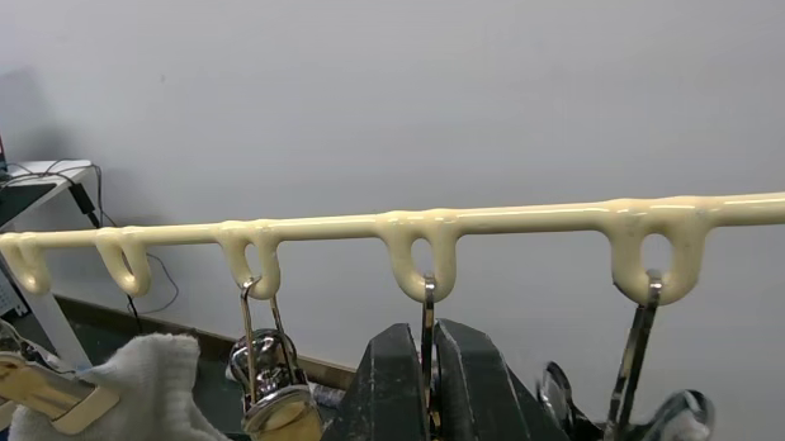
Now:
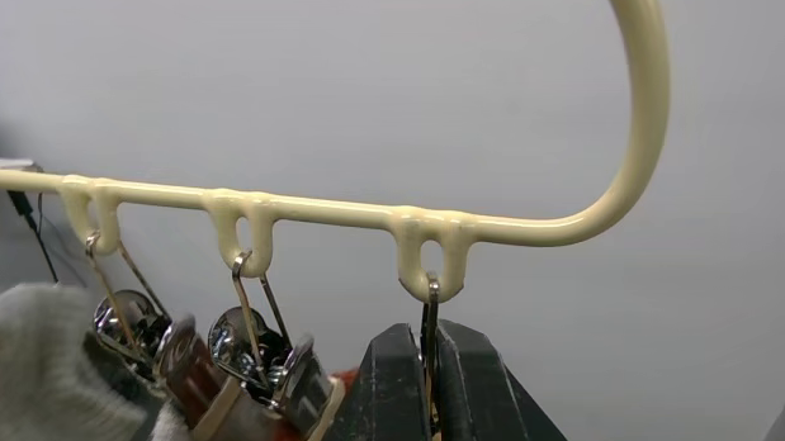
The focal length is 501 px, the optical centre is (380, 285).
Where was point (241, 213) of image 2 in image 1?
moved
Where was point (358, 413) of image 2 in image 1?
on the gripper
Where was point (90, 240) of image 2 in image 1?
moved
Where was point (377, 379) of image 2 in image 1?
on the gripper
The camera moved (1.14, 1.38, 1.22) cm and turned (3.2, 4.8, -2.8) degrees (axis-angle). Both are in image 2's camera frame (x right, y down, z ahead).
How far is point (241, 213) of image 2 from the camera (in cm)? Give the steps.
Same point in image 1: it moved, so can't triangulate
Depth ≈ 11.0 cm
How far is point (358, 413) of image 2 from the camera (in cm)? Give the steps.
Same point in image 1: it moves with the camera, so can't triangulate
Depth ≈ 7.2 cm
